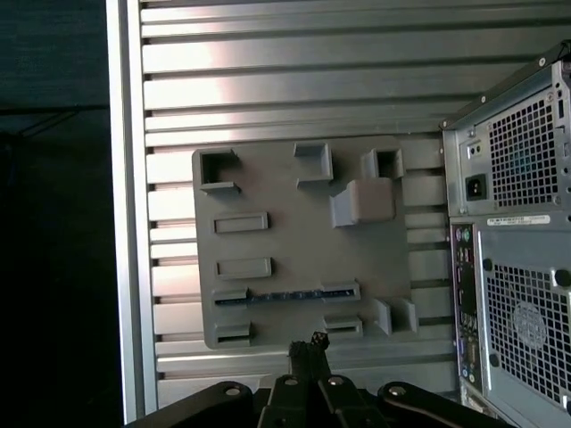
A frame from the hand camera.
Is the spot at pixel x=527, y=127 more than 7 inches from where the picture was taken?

Yes

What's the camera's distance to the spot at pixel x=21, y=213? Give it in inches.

47.3 inches

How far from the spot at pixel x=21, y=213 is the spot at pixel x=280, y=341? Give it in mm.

1237 millimetres

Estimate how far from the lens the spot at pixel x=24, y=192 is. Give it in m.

1.208 metres

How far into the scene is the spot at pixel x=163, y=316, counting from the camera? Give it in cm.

37.1 centimetres

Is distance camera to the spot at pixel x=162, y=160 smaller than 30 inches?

Yes

